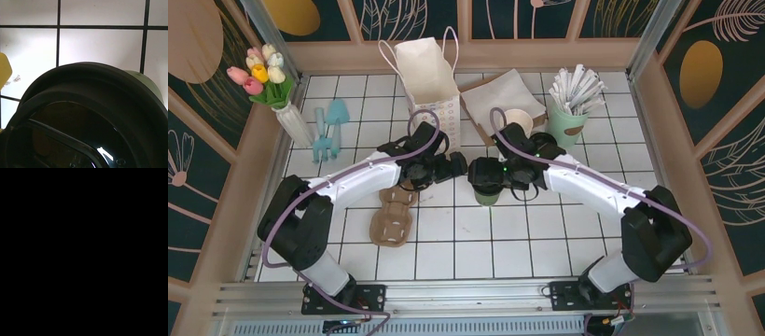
Need depth of the lid at pixel column 99, row 110 from the camera. [millimetres] Roughly is fine.
About 70 mm.
